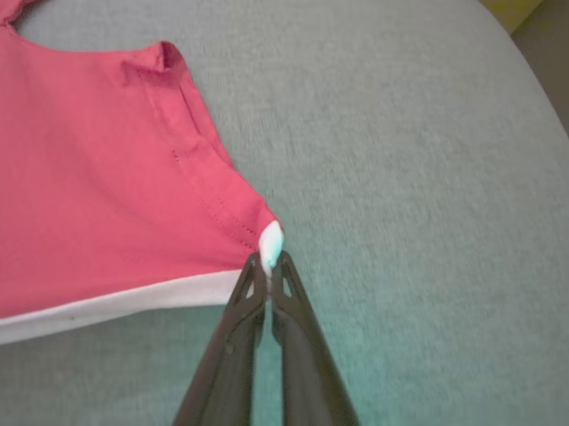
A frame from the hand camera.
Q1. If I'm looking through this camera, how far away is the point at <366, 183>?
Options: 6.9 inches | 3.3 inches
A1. 6.9 inches

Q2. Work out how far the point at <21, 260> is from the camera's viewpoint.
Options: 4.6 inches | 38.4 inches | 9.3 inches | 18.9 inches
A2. 4.6 inches

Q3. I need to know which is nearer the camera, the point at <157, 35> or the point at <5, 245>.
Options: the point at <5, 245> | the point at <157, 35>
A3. the point at <5, 245>

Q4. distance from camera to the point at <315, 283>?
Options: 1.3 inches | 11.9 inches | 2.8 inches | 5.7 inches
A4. 5.7 inches

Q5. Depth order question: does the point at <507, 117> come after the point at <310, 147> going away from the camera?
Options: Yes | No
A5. Yes

